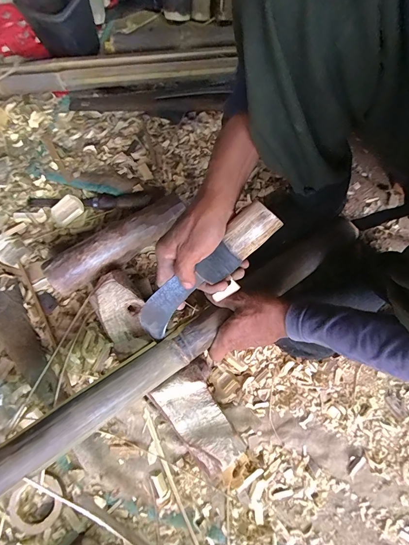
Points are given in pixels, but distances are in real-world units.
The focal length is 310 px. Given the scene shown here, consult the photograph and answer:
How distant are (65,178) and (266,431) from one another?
57.0 cm

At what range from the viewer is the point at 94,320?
521 millimetres

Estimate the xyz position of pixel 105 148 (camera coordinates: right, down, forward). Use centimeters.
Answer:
(-19.5, -24.5, 61.9)

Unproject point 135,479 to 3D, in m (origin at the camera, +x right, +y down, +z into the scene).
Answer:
(-0.102, 0.306, 0.464)

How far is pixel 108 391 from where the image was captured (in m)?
0.408

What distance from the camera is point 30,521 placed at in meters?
0.444

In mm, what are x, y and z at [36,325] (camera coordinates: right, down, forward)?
(-280, 88, 522)

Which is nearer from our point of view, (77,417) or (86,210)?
(77,417)

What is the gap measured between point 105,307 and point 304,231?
0.344m

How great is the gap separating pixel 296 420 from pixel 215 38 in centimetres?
74.9

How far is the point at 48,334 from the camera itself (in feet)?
1.699

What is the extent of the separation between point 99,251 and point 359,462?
0.512m

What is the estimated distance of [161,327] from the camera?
0.434m

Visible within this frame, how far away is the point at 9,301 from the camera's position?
53.5 centimetres

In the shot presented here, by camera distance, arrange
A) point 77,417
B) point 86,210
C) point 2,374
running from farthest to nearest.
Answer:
point 86,210
point 2,374
point 77,417

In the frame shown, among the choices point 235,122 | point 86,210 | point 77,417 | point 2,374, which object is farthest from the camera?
point 86,210

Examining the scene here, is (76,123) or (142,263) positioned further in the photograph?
(76,123)

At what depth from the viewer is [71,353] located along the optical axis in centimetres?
50.2

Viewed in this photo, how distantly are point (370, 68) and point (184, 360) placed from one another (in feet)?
1.230

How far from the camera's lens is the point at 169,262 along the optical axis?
1.236 feet

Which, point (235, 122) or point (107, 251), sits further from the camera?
point (107, 251)

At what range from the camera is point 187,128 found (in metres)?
0.632

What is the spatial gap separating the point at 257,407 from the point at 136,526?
0.240m
